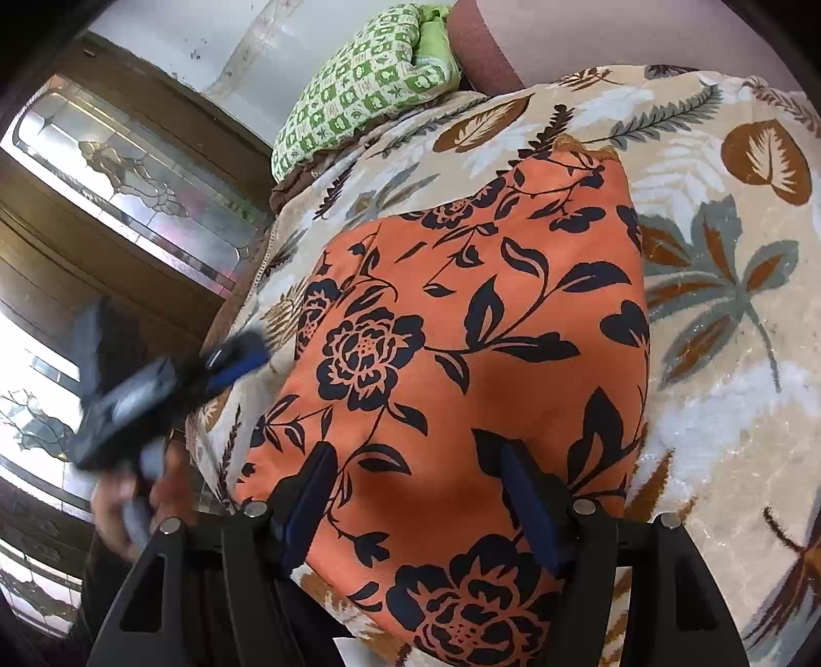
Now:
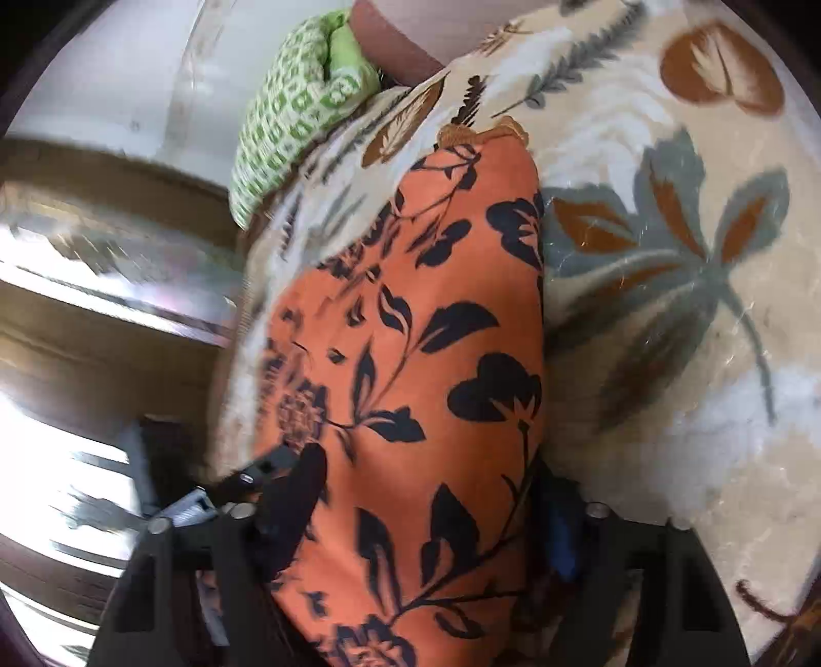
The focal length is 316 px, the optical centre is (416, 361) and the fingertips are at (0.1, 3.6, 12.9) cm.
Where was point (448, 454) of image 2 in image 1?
[603, 365]
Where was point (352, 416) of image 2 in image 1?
[470, 342]
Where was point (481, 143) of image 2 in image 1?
[596, 159]
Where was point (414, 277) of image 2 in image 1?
[549, 236]
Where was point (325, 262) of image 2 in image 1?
[412, 214]
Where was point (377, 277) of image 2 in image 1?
[493, 232]
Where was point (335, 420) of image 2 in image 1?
[439, 346]
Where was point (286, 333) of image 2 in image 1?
[354, 267]
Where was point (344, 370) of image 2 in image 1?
[453, 302]
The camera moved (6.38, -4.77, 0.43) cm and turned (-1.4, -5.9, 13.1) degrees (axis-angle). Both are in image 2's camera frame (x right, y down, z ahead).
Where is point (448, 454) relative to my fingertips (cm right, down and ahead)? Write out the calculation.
Match in image 1: (603, 365)
Lens distortion: too large to triangulate
Depth by eye ≈ 9.1 cm
Right of the camera = (x - centre x) * depth / focal length = (448 - 416) * 9.1 / 316 = 0.9 cm
Down from the camera = (y - centre y) * depth / focal length = (454 - 361) * 9.1 / 316 = 2.7 cm
From the fingertips = (right, down, depth) - fingertips = (0.9, 2.7, 9.1) - (0.1, 3.6, 12.9) = (0.8, -0.9, -3.8) cm
Would closing now pinch that exact spot? no
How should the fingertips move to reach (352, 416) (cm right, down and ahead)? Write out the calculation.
Match in image 1: (470, 342)
Lens distortion: small
With the camera's turn undone = (470, 342) rotated by (1.4, 5.9, -13.1) degrees = (497, 318)
Parallax in x = 497 - 352 = 145 px
Pixels from centre = 497 - 416 = 81 px
Depth = (focal length * move right - pixels from centre * move ahead) / parallax = (316 * 6.38 - 81 * 0.43) / 145 = (2016.08 - 34.83) / 145 = 1981.25 / 145 = 13.7 cm
Right of the camera = (x - centre x) * depth / focal length = (352 - 416) * 13.7 / 316 = -2.8 cm
Down from the camera = (y - centre y) * depth / focal length = (416 - 361) * 13.7 / 316 = 2.4 cm
From the fingertips = (right, down, depth) - fingertips = (-2.8, 2.4, 13.7) - (0.1, 3.6, 12.9) = (-2.9, -1.2, 0.8) cm
Would closing now pinch that exact spot? maybe
